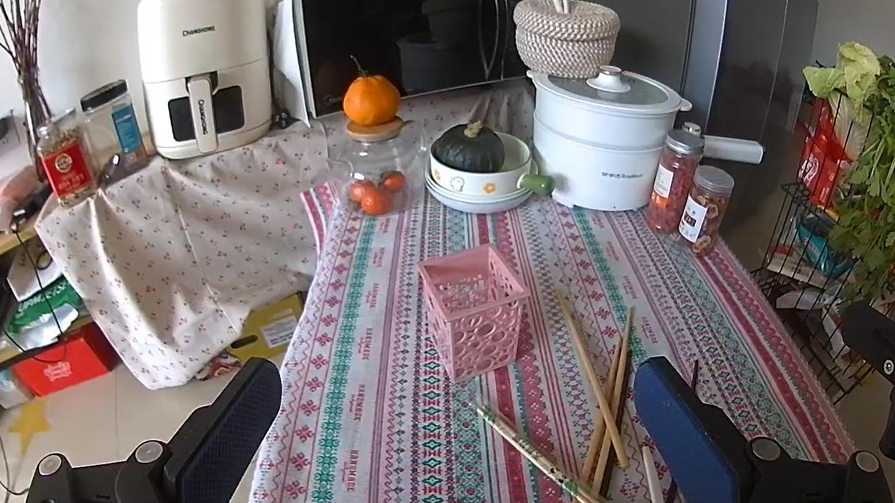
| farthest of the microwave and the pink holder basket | the microwave |
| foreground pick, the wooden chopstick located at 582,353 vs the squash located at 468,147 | the wooden chopstick |
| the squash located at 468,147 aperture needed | 11 centimeters |
